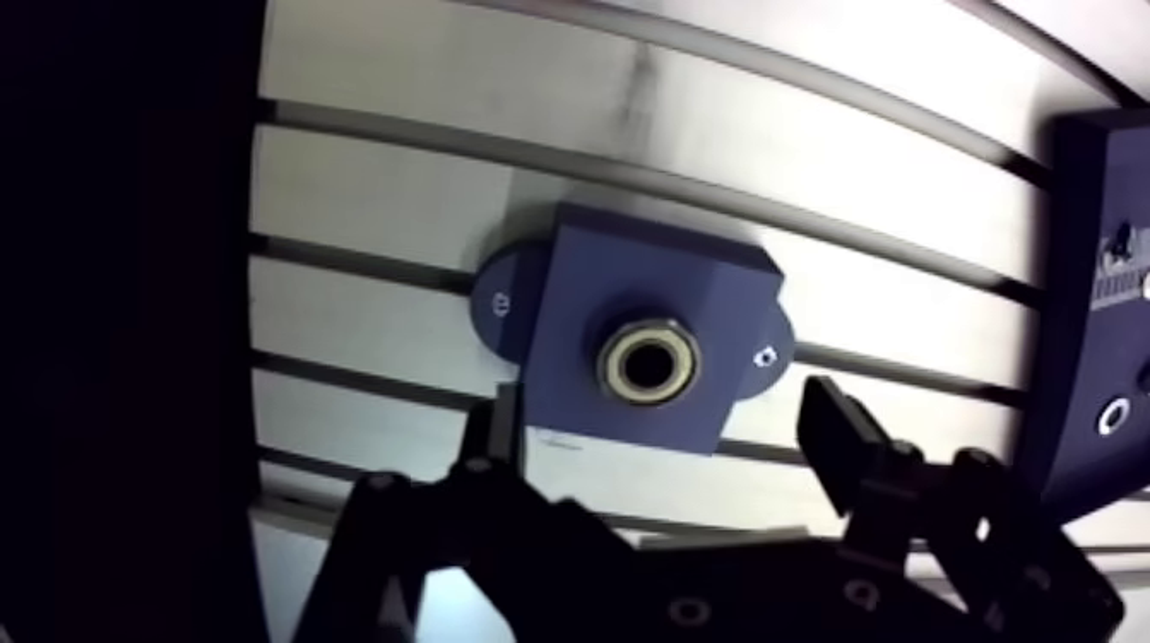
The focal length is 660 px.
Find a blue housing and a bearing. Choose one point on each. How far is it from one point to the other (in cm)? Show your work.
Blue housing: at (599, 283), depth ≈ 20.2 cm
Bearing: at (620, 363), depth ≈ 20.7 cm
Gap in the image plane ≈ 2.6 cm
Depth gap = 20.7 - 20.2 = 0.5 cm
Total distance = √(gap in the image plane² + depth gap²) = √(2.6² + 0.5²) = 2.6 cm
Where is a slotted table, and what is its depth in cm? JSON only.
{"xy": [685, 105], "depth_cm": 19.9}
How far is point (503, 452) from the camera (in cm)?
13.5
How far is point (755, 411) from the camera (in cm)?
25.5
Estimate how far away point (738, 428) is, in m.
0.259
